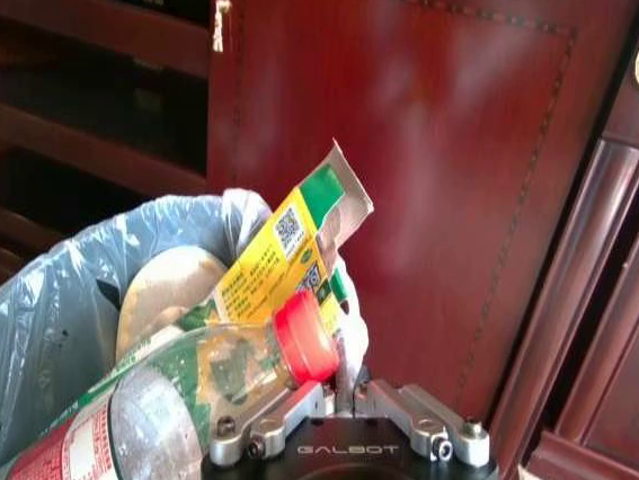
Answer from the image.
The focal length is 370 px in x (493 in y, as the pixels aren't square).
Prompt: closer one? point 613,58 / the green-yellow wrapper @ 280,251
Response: The green-yellow wrapper @ 280,251.

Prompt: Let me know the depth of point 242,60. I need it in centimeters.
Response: About 48.4 cm.

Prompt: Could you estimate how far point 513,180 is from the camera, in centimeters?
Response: About 42.3 cm.

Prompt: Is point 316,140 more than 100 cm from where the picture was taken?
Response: No.

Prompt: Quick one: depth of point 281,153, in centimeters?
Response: About 50.3 cm.

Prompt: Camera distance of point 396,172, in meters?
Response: About 0.463 m.

